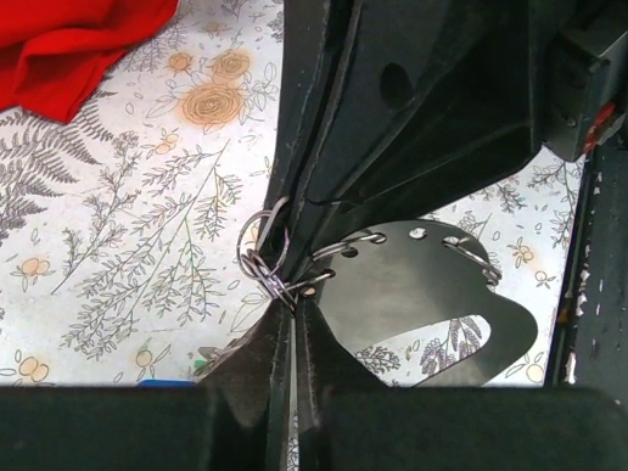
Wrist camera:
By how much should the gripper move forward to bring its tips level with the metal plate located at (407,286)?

0.6 centimetres.

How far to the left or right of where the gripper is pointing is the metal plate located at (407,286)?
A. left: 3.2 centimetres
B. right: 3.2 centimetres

B. right: 3.2 centimetres

